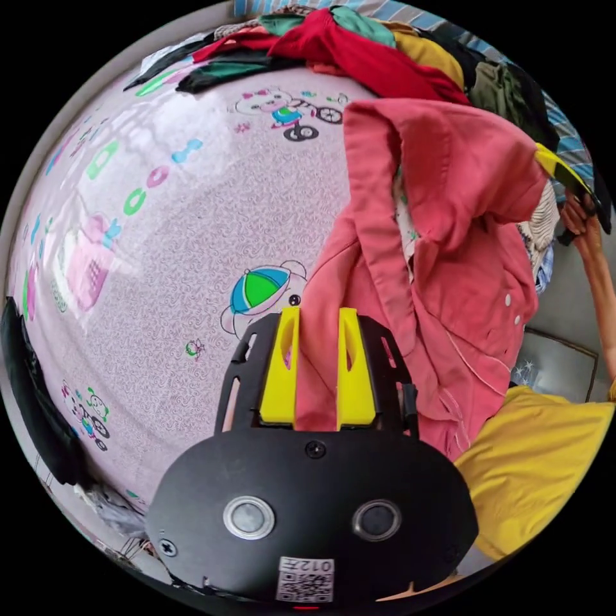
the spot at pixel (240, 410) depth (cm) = 6.2
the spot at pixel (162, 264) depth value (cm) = 14.3
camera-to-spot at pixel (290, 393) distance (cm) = 7.0
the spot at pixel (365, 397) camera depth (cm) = 6.8
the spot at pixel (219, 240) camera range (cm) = 15.2
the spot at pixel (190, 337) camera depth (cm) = 15.3
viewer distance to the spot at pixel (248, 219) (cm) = 15.4
